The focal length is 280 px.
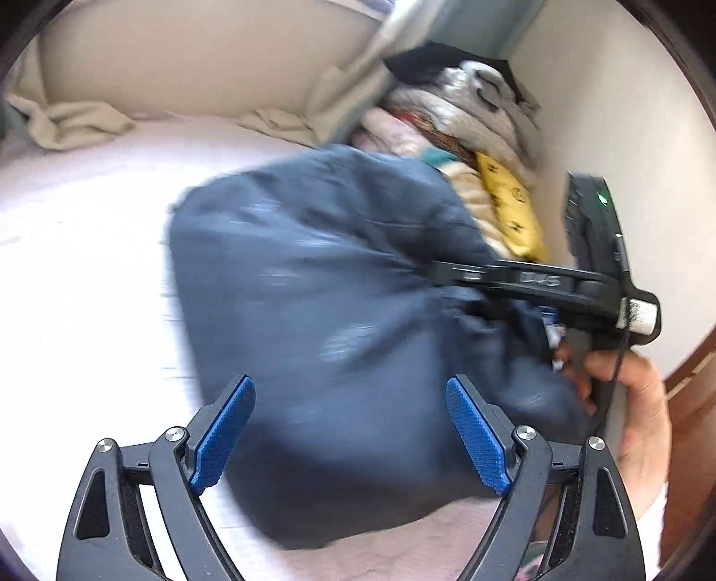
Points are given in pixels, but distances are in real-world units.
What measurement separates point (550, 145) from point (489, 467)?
113.1 centimetres

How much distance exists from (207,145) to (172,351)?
54.5 centimetres

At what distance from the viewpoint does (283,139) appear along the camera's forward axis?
2.266 feet

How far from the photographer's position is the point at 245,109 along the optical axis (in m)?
0.686

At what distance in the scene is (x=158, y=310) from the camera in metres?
0.267

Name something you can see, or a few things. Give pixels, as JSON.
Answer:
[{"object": "jacket", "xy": [335, 322]}]

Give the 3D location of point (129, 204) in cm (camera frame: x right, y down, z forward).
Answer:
(-37.4, -16.8, 33.0)

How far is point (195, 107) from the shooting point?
0.597 metres

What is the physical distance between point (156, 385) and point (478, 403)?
0.913 feet

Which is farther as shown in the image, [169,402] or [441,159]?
[441,159]

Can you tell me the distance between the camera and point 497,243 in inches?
23.98

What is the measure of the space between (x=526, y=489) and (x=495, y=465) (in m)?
0.017

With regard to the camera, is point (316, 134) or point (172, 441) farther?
point (316, 134)

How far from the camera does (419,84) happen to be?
0.574m

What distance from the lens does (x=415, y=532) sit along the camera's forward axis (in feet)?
0.692

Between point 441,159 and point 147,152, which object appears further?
point 441,159

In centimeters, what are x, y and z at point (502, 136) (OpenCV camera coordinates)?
(44.5, -49.5, 61.1)

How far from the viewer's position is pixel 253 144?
23.70 inches
